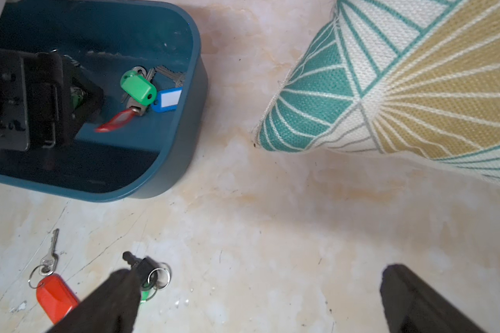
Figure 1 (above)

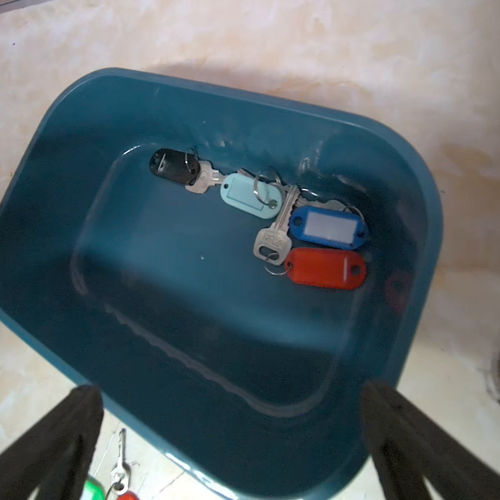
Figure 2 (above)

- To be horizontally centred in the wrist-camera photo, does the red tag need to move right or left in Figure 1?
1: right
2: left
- 1
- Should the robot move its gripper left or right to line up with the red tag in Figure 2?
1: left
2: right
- 2
